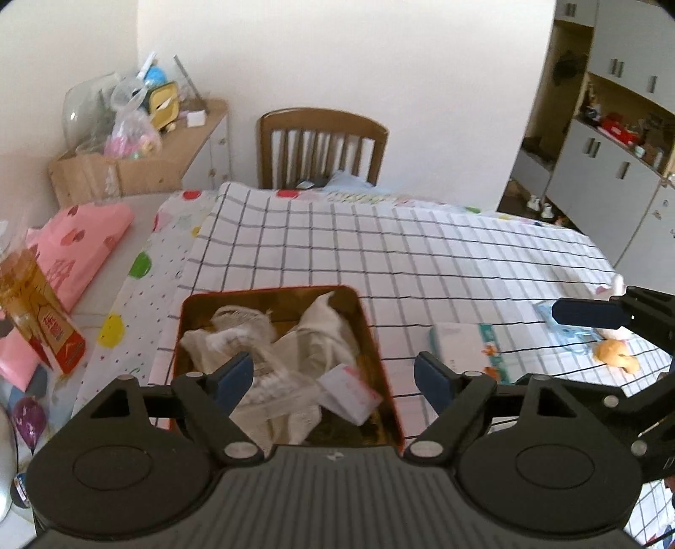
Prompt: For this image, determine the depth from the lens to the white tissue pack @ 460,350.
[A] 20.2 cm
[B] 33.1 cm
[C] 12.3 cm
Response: [B]

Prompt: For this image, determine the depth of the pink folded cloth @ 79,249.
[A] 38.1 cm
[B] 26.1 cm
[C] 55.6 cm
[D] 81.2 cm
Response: [A]

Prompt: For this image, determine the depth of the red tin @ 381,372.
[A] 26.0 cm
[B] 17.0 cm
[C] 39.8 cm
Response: [A]

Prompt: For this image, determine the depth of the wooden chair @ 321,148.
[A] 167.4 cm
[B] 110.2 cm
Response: [B]

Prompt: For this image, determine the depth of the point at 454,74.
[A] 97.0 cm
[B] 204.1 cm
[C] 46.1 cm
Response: [A]

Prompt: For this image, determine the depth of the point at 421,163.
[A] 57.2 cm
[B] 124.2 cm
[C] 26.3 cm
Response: [B]

